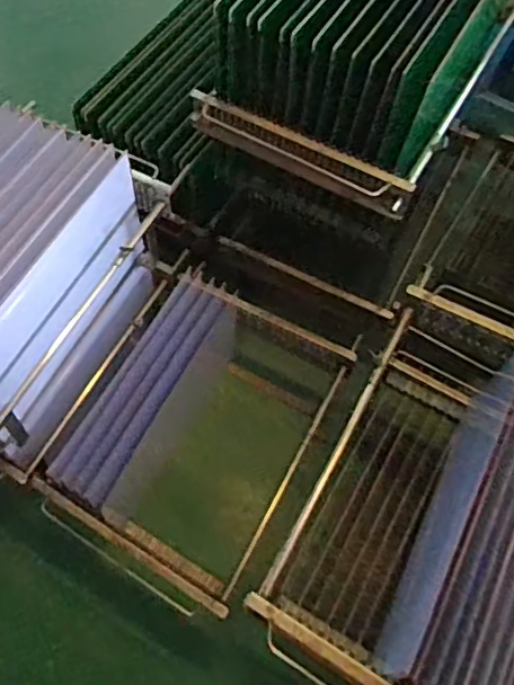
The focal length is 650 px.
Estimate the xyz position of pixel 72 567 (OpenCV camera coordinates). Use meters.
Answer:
(-0.386, 0.458, 1.377)

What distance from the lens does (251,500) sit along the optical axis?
1.527m

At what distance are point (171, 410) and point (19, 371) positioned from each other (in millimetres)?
505

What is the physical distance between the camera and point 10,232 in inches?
40.77

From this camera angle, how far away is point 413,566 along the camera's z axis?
3.995 feet

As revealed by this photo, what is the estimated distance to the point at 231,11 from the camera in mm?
964

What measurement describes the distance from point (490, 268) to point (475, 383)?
0.590 metres

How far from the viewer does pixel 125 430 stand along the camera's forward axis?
4.138ft

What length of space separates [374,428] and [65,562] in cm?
68.9

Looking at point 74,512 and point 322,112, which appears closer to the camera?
point 322,112

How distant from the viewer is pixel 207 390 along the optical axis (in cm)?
152.7

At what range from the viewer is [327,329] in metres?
1.564

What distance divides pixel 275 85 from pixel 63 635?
1141 mm

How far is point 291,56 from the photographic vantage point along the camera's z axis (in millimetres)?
997

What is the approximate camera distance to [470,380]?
138.7cm

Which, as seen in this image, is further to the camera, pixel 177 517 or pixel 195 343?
pixel 177 517

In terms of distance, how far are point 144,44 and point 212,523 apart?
3.682 feet

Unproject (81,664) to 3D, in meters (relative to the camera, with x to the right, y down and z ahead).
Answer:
(-0.354, 0.629, 1.350)

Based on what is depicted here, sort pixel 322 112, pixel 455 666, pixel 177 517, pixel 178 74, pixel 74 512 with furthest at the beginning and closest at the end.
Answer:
pixel 177 517 > pixel 178 74 > pixel 74 512 > pixel 322 112 > pixel 455 666

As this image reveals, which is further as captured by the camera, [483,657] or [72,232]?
[72,232]

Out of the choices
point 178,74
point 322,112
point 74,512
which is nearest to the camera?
point 322,112

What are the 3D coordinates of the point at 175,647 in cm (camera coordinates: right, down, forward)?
(-16.5, 57.4, 132.2)

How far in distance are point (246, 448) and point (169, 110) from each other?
78.2 cm
